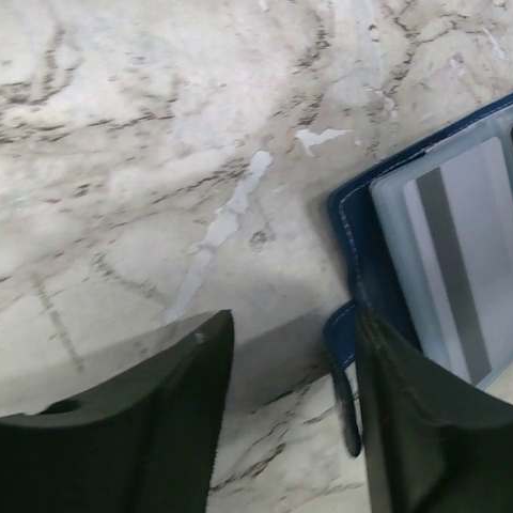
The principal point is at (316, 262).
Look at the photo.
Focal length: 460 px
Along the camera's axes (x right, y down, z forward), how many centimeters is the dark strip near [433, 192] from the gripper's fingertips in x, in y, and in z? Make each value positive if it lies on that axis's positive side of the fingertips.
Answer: 4.7, -4.2, 0.9
